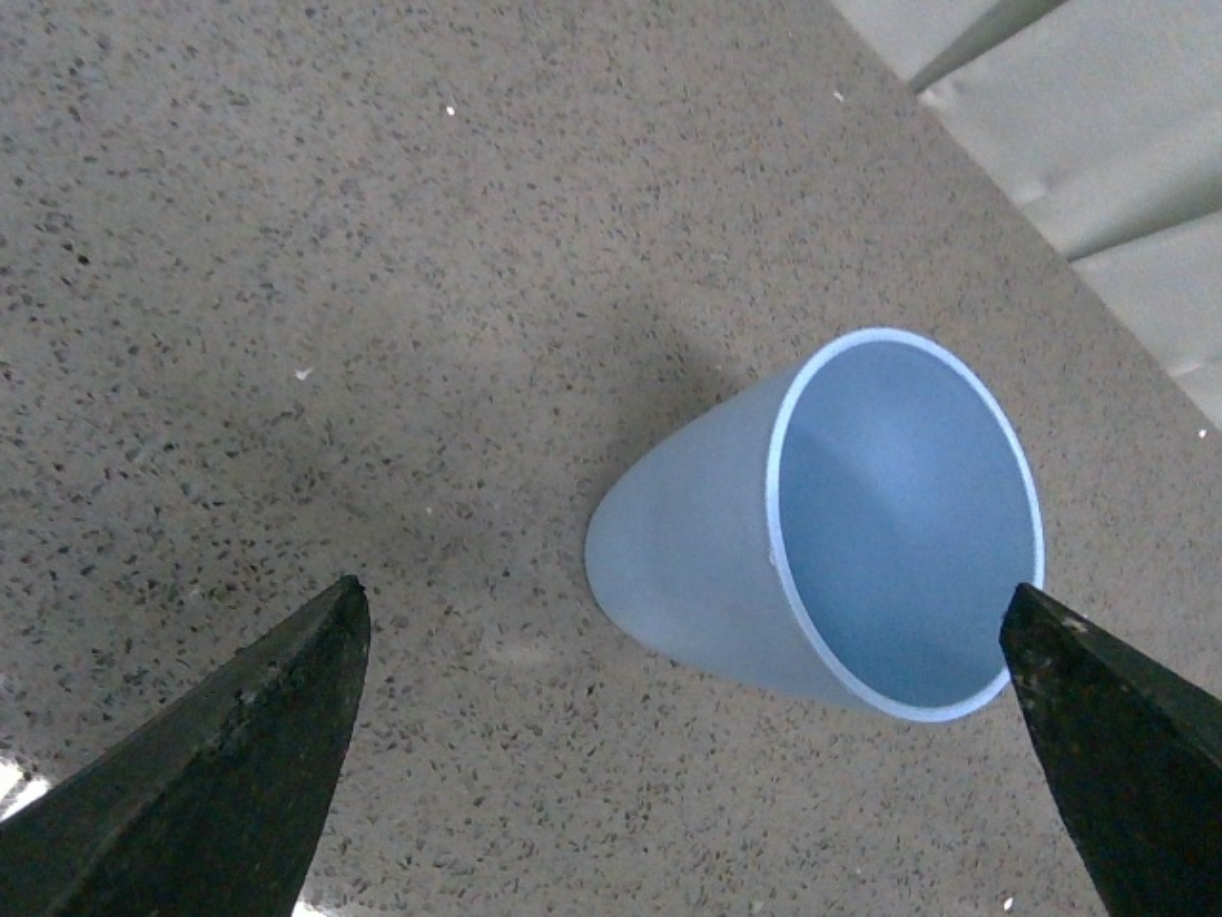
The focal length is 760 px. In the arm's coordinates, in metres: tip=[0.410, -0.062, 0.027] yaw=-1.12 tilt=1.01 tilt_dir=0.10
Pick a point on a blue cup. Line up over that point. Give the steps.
Blue cup: pixel (892, 572)
Where the gripper would land: (417, 692)
Offset right in the image ≈ 0.095 m
Offset up in the image ≈ 0.029 m
Image right, in the arm's axes = (cos(yaw), sin(yaw)) = (cos(-1.12), sin(-1.12)) = (0.436, -0.900)
Image up, in the arm's axes = (-sin(yaw), cos(yaw)) = (0.900, 0.436)
Move = offset right * image right + offset up * image up = 0.095 * (0.436, -0.900) + 0.029 * (0.900, 0.436) = (0.068, -0.073) m
New position = tip + move = (0.410, -0.062) + (0.068, -0.073) = (0.478, -0.135) m
Length of the move = sqrt(0.068^2 + (-0.073)^2) = 0.100 m
Lined up before the move (within 0.02 m)? 0.100 >= 0.02, so no
